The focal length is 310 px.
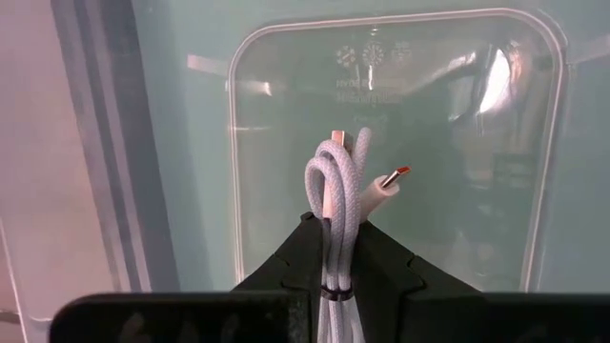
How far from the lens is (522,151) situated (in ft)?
0.35

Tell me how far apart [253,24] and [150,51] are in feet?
0.17

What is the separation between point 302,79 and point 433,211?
7.3 centimetres

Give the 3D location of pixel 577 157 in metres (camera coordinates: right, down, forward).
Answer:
(0.091, -0.006, 0.103)

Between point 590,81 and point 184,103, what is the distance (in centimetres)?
15.2

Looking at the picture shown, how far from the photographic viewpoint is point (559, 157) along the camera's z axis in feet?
0.34

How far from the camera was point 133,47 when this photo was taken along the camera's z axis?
0.460ft

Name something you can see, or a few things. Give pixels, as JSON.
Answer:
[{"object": "white coiled USB-C cable", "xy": [339, 191]}]

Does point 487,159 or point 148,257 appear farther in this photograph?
point 148,257

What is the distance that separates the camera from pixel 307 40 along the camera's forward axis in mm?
119

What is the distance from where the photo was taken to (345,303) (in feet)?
0.34

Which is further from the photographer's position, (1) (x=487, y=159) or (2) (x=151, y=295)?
(1) (x=487, y=159)

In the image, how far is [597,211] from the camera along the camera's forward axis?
0.11m

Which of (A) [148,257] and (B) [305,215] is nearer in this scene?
(B) [305,215]

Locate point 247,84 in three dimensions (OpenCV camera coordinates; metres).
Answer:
(-0.025, -0.038, 0.130)

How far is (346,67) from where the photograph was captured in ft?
0.38

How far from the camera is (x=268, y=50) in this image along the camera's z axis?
12.4 centimetres

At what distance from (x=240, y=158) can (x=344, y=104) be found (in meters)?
0.05
